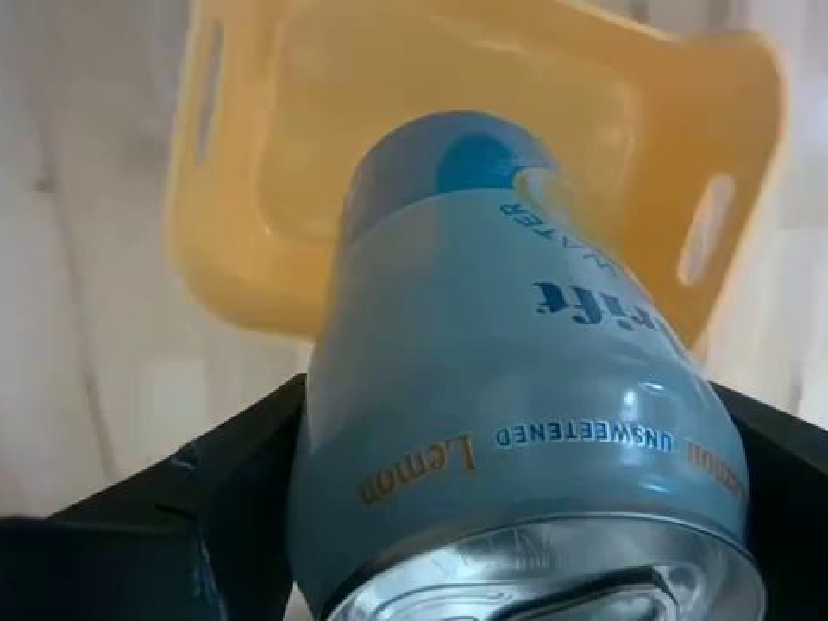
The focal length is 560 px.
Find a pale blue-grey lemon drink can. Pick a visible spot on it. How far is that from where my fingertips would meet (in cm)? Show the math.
Where the fingertips would meet: pixel (515, 405), depth: about 10.9 cm
Pale blue-grey lemon drink can: pixel (518, 485), depth: about 6.2 cm
Forward = object depth - fingertip depth = 6.2 - 10.9 = -4.7 cm
Right of the fingertips: about -0.4 cm
Down from the fingertips: about 0.1 cm
Total distance = sqrt(forward^2 + right^2 + down^2) = sqrt((-4.7)^2 + (-0.4)^2 + 0.1^2) = 4.7 cm
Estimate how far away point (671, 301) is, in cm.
25.5
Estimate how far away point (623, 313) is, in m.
0.08
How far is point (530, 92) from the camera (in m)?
0.25
